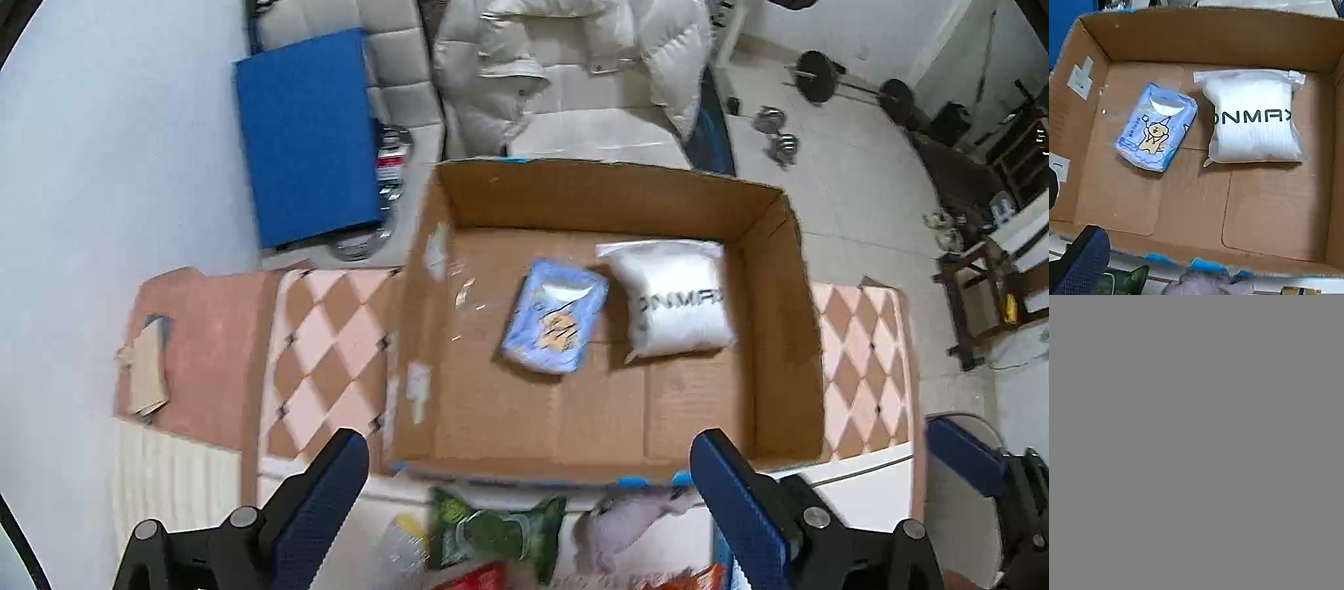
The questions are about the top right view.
> Okay, and how long is the blue tissue pack near 1157,127?
It's about 9.6 centimeters long.
